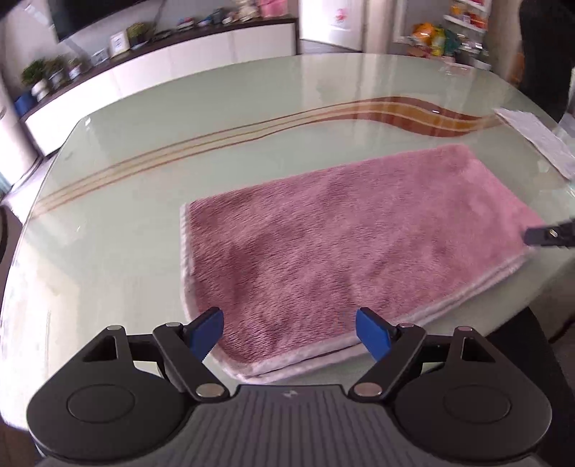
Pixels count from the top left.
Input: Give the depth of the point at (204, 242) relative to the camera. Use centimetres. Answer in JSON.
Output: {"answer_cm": 21.2}
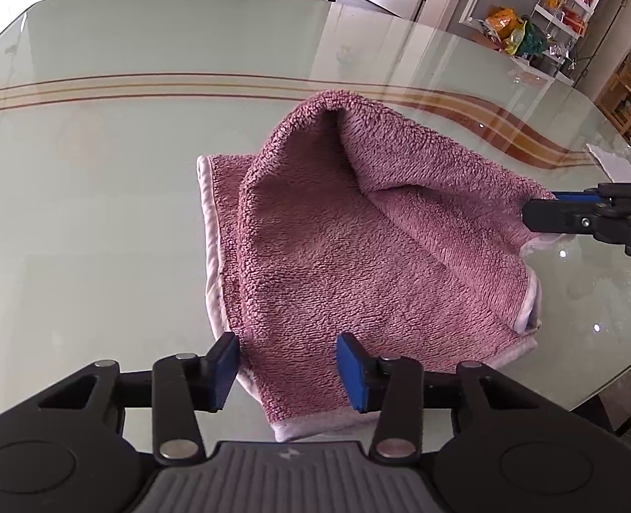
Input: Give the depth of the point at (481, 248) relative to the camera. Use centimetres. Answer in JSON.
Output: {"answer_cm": 20.0}
